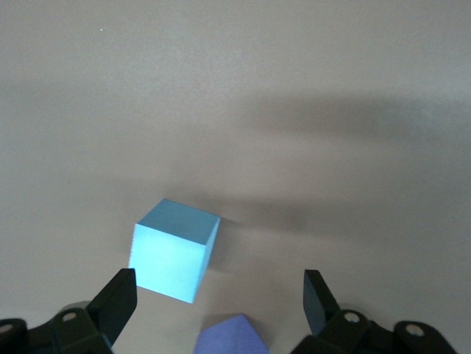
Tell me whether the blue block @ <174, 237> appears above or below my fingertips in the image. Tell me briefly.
The blue block @ <174, 237> appears above the fingertips in the image.
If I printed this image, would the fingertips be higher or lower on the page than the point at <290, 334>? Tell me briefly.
In the image, the fingertips appear higher than the point at <290, 334>.
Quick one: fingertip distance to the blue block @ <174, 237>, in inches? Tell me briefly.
The Euclidean distance from the gripper fingertips to the blue block @ <174, 237> is 2.9 inches.
